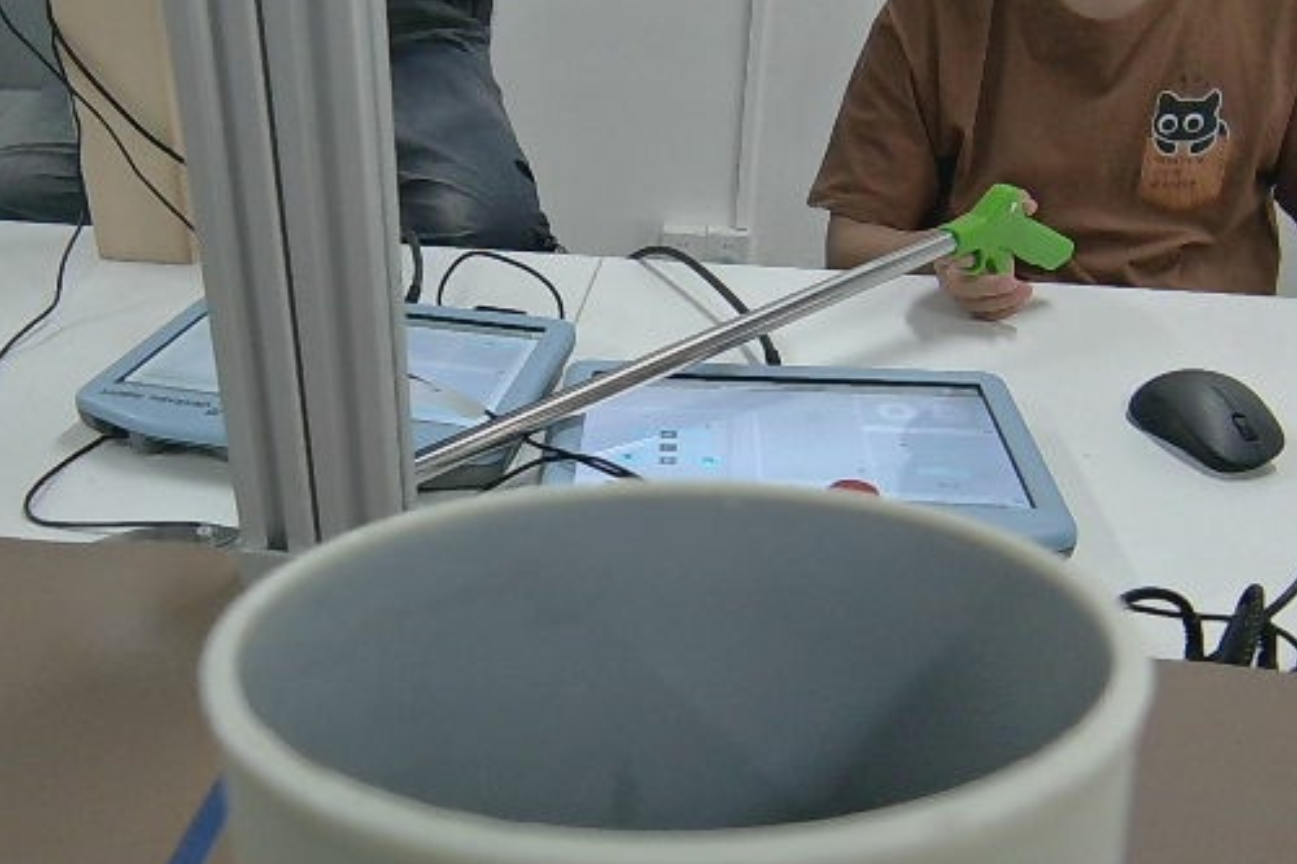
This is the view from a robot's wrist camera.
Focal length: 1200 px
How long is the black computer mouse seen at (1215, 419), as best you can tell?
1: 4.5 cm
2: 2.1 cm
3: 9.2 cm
3: 9.2 cm
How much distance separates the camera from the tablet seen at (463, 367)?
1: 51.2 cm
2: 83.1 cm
2: 83.1 cm
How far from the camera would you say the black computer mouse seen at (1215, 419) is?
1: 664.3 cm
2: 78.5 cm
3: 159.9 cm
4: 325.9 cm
2: 78.5 cm
